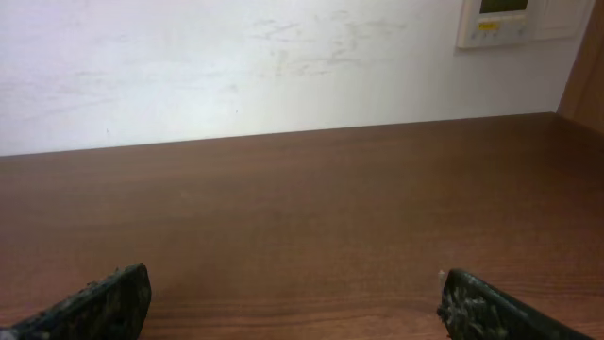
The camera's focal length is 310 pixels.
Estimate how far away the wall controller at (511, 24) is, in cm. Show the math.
Physical size: about 22.0 cm
Edges: (460, 24), (580, 24)
Size in pixels = 580 - 460 = 120 px
Distance = focal length * physical size / size in pixels = 310 * 22.0 / 120 = 56.8 cm
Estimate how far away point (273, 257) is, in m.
0.332
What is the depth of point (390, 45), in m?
0.552
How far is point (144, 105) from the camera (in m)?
0.586
